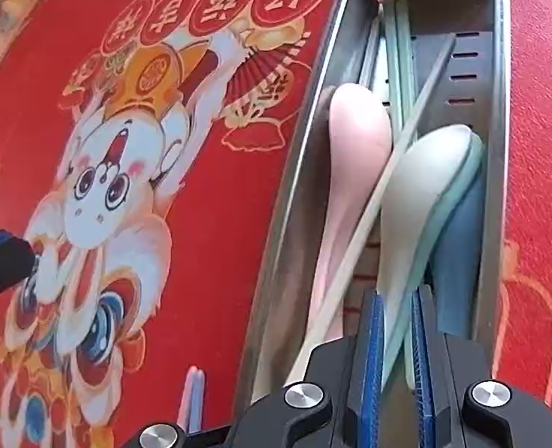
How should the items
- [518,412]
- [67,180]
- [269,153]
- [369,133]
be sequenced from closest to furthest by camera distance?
[518,412], [369,133], [269,153], [67,180]

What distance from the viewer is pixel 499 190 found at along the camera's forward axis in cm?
15.1

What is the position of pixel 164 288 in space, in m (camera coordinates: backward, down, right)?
(-0.277, 0.039, -0.069)

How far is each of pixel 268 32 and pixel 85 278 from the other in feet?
0.727

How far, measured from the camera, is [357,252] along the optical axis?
192mm

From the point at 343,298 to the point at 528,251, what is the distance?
0.269 ft

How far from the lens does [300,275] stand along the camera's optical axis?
0.658 ft

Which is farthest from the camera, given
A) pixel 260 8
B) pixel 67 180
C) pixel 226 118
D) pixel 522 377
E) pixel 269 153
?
pixel 67 180

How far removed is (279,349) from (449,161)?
0.104 meters

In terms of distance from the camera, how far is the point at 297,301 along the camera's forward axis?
0.652 ft

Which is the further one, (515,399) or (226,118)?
(226,118)

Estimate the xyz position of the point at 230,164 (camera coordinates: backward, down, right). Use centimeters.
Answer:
(-28.4, -3.6, -2.8)

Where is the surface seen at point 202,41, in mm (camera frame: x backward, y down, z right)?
(-357, -145, -66)

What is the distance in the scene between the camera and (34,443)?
303 millimetres

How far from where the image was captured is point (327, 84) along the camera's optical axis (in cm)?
21.9

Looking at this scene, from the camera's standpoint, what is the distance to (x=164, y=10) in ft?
1.373

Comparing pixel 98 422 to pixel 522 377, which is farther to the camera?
pixel 98 422

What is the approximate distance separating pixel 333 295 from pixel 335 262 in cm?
1.8

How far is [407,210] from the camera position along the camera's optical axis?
18.0 centimetres

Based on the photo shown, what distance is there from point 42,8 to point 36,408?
68.0 cm

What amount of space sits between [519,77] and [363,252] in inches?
4.77

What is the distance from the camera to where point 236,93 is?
308 mm

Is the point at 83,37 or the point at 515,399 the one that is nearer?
the point at 515,399
